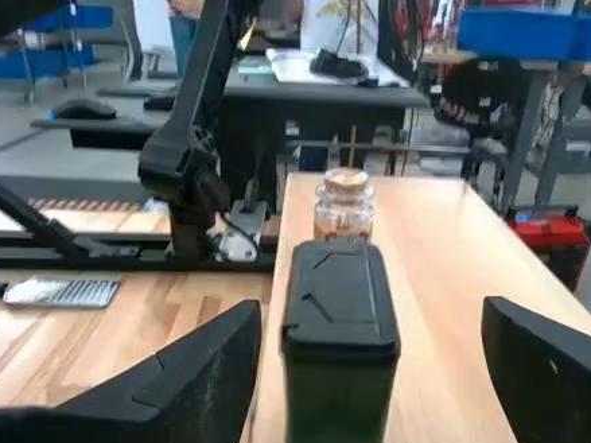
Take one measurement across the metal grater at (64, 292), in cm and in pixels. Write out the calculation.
Real size ≈ 12.0 cm
Edge pixels: (6, 291), (115, 293)
Apparent size = √((115 − 6)² + (293 − 291)²) = 109 px
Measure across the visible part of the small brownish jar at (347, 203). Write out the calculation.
Real size ≈ 3.7 cm
Edge pixels: (317, 203), (372, 203)
Apparent size = 372 − 317 = 55 px
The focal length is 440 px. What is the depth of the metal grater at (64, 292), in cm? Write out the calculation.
Depth = focal length × real size ÷ apparent size = 440 × 12.0 ÷ 109 = 48.4 cm
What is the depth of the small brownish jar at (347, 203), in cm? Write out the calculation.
Depth = focal length × real size ÷ apparent size = 440 × 3.7 ÷ 55 = 29.6 cm
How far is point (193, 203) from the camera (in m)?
0.522
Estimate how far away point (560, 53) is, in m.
2.243
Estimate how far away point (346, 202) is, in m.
0.283
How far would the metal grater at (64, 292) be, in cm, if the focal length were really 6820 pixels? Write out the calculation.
Depth = focal length × real size ÷ apparent size = 6820 × 12.0 ÷ 109 = 750.8 cm
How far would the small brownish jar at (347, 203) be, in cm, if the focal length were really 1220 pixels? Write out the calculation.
Depth = focal length × real size ÷ apparent size = 1220 × 3.7 ÷ 55 = 82.1 cm
